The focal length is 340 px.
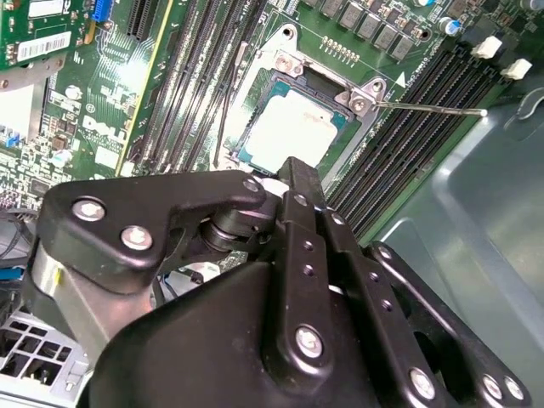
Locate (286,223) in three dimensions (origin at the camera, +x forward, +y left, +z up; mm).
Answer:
(102, -5, -7)

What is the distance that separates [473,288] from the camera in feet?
0.509

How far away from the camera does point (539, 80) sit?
0.549ft

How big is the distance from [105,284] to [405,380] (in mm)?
63

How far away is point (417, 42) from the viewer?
171 millimetres

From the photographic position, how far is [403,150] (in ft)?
0.667

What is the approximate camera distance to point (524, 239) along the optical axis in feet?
0.473

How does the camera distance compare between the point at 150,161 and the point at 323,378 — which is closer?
the point at 323,378

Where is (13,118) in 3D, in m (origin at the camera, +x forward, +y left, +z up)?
(0.190, 0.147, 0.047)

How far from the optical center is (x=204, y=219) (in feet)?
0.371

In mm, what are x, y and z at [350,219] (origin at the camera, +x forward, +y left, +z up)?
(231, -55, -13)

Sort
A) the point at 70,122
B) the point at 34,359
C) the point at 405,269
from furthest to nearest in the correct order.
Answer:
1. the point at 34,359
2. the point at 70,122
3. the point at 405,269

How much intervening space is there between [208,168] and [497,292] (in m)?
0.166

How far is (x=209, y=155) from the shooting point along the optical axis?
209 millimetres

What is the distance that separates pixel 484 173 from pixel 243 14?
0.150 metres

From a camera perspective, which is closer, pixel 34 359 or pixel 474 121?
pixel 474 121

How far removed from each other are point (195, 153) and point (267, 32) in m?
0.080

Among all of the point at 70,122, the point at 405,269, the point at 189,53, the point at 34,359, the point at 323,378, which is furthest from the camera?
the point at 34,359

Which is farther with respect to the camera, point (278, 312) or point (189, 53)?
point (189, 53)

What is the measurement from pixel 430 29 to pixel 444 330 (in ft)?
0.479

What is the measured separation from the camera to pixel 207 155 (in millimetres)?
209

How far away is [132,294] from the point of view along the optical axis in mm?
70

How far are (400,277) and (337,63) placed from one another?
120 millimetres
